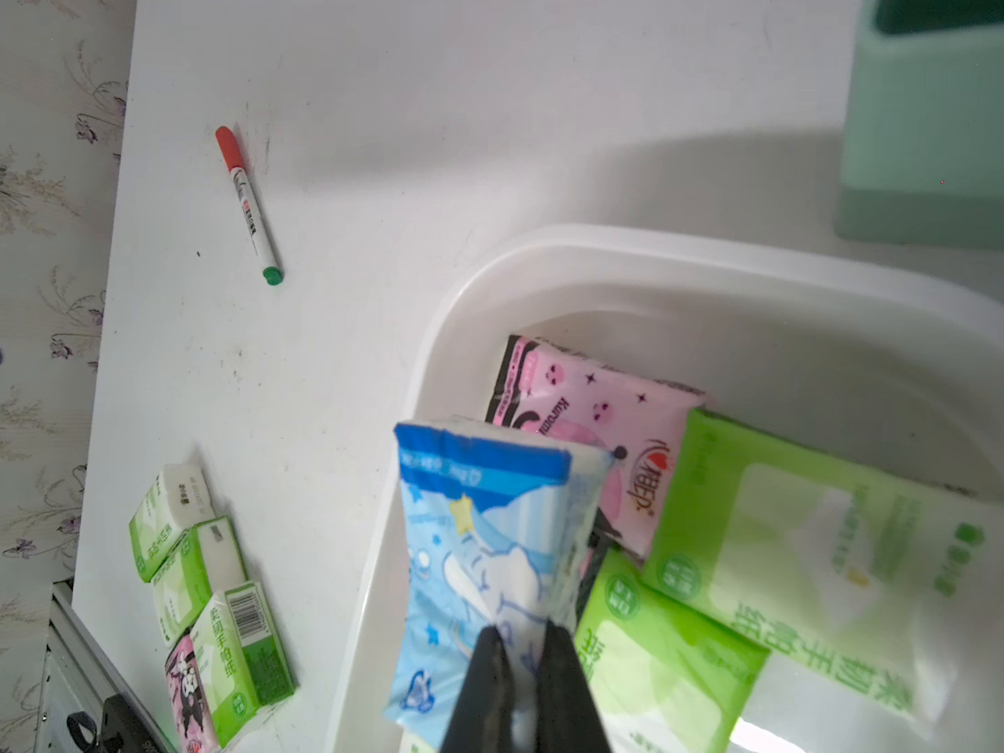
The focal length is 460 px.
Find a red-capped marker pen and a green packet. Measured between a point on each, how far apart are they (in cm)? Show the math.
Red-capped marker pen: at (225, 137), depth: about 33.9 cm
Green packet: at (849, 564), depth: about 10.7 cm
Difference in the image plane: about 35.8 cm
Depth difference = 33.9 - 10.7 = 23.2 cm
Straight-line distance = sqrt(difference in the image plane^2 + depth difference^2) = sqrt(35.8^2 + 23.2^2) = 42.7 cm
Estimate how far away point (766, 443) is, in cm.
11.7
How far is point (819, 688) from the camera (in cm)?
14.3
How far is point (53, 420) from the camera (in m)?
0.517
